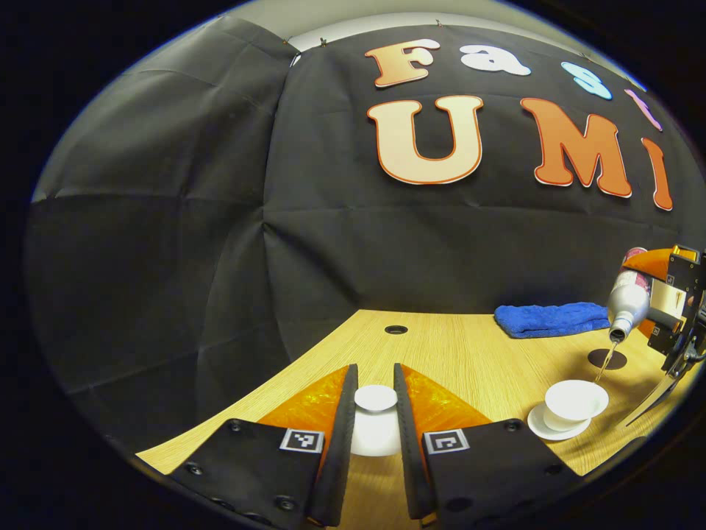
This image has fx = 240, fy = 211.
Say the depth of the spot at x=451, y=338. Approximately 19.0 inches
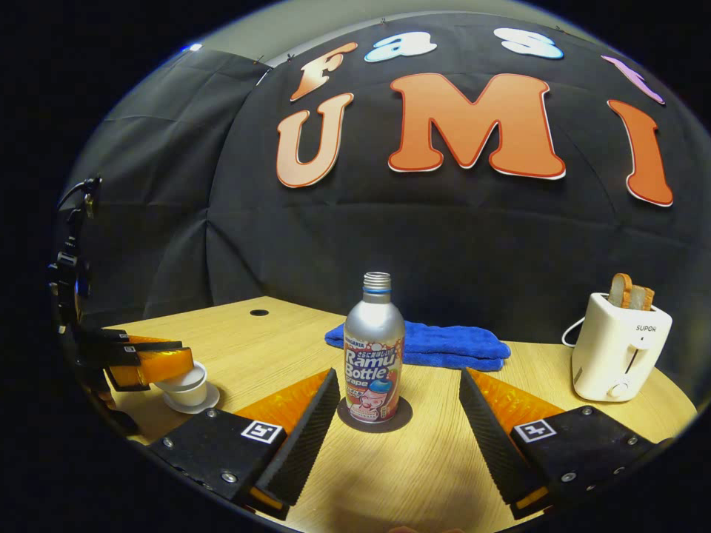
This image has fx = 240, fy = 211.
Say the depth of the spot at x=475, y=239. Approximately 15.3 inches
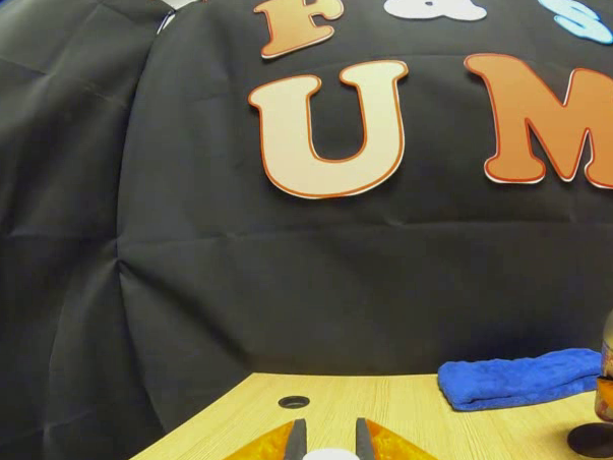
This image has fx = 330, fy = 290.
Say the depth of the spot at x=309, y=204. Approximately 24.9 inches
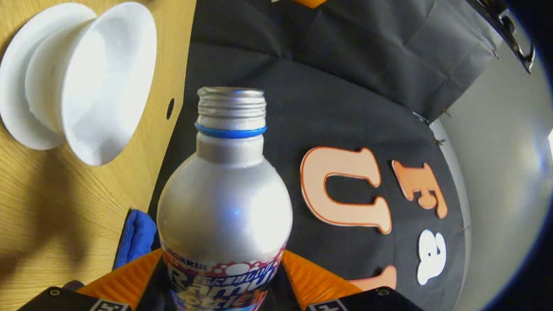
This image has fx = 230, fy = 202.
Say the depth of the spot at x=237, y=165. Approximately 3.4 inches
